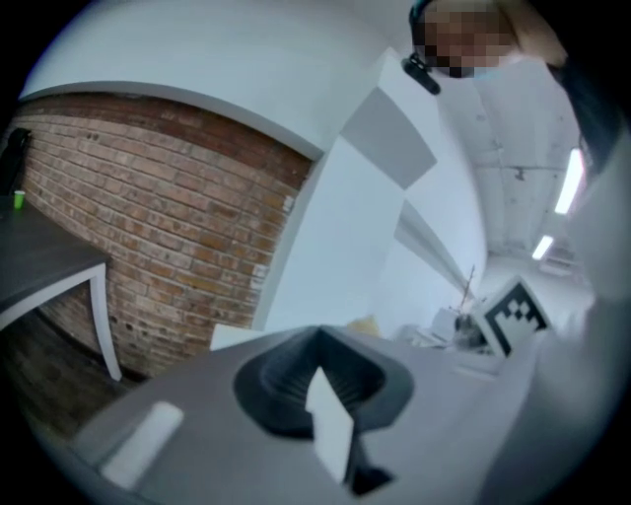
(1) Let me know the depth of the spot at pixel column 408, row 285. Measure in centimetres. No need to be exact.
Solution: The depth is 111 centimetres.
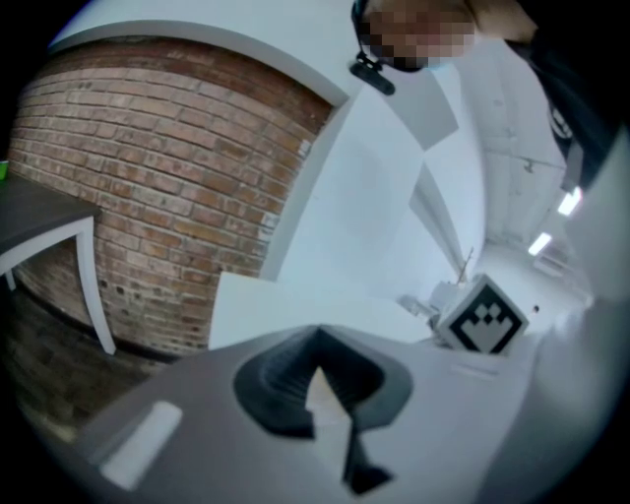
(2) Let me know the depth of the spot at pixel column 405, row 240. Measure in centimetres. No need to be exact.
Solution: The depth is 98 centimetres.
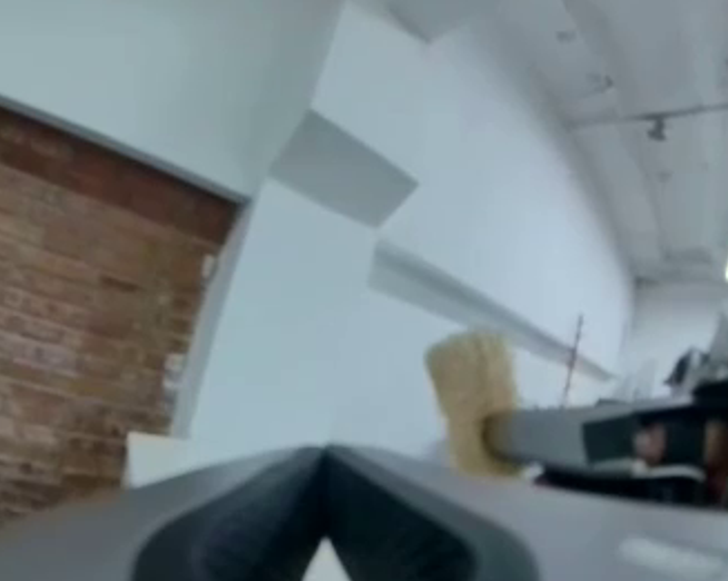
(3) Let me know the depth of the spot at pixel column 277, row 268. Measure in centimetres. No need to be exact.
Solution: The depth is 87 centimetres.
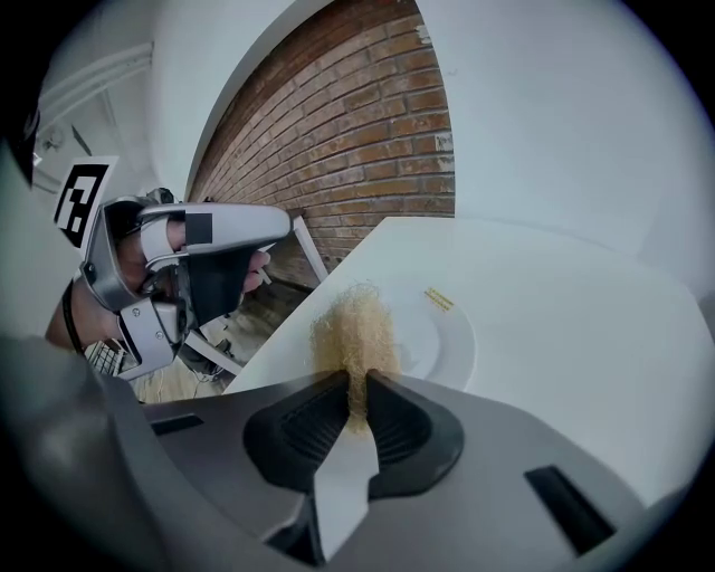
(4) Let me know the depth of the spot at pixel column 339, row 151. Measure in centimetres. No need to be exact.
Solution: The depth is 50 centimetres.
